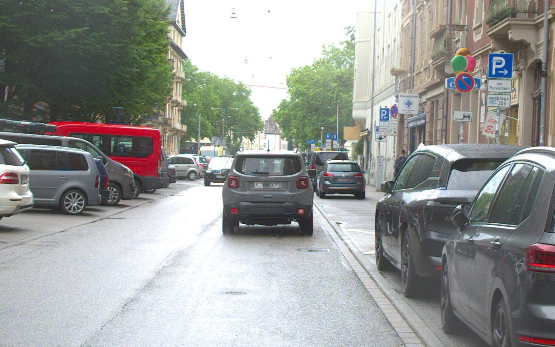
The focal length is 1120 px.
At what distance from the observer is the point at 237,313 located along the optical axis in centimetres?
1099

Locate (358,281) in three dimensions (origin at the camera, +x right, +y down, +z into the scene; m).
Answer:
(0.99, 1.31, 13.70)

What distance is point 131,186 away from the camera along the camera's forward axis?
33.2 meters

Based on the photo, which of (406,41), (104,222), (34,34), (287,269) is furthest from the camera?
(406,41)

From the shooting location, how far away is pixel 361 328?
32.7 ft

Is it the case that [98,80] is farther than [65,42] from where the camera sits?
Yes

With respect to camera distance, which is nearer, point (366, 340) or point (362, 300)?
point (366, 340)

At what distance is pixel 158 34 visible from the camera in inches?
1960

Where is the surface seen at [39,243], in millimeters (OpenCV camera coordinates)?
(-4017, 1173, 18977)

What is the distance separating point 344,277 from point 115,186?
16.7m

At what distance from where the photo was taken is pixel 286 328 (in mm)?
9992

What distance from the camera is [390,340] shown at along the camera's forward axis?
9.35 meters

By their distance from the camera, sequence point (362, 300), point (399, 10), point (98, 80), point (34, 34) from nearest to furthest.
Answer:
1. point (362, 300)
2. point (34, 34)
3. point (98, 80)
4. point (399, 10)

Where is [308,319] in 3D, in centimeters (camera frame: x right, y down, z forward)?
(29, 136, 1059)

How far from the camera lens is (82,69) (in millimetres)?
42138

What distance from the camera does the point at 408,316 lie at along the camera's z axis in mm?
10838

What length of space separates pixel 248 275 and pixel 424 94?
99.3 ft

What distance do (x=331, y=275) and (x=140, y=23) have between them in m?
30.2

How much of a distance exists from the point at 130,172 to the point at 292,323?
23.1 meters

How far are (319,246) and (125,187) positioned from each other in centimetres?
1489

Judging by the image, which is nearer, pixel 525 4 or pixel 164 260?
pixel 164 260

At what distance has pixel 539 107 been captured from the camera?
984 inches

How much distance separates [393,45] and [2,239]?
43.8 m
